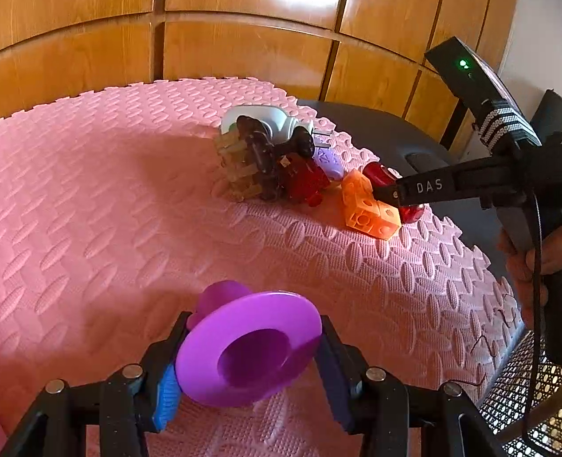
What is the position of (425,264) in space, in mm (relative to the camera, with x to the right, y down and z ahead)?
(116, 27, 195)

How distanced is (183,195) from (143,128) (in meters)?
0.14

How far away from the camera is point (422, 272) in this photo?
7.38 inches

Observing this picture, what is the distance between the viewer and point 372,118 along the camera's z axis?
57.0 centimetres

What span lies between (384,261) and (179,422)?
6.47 inches

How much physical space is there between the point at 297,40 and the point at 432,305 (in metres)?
0.56

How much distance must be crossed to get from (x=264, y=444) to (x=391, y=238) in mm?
174

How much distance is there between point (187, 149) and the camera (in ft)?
0.79

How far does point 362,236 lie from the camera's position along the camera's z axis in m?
0.20

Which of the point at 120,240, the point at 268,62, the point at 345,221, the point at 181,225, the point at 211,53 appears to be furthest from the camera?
the point at 268,62

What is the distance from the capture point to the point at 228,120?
20.9 cm

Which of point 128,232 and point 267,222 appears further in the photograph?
point 267,222

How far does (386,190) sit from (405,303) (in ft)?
0.29

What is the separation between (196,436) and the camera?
8.4 centimetres

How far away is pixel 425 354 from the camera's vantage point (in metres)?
0.14

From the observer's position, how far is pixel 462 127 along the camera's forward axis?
0.97 m

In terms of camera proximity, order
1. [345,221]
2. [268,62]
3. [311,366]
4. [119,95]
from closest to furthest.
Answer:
1. [311,366]
2. [345,221]
3. [119,95]
4. [268,62]

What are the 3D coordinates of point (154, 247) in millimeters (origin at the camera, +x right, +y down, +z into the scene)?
(-76, 11, 151)

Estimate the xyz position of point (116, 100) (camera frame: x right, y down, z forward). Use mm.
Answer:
(-234, -194, 317)

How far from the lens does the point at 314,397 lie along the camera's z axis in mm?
108

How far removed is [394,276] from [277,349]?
0.12m

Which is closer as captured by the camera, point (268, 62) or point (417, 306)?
point (417, 306)

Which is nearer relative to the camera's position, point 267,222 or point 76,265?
point 76,265
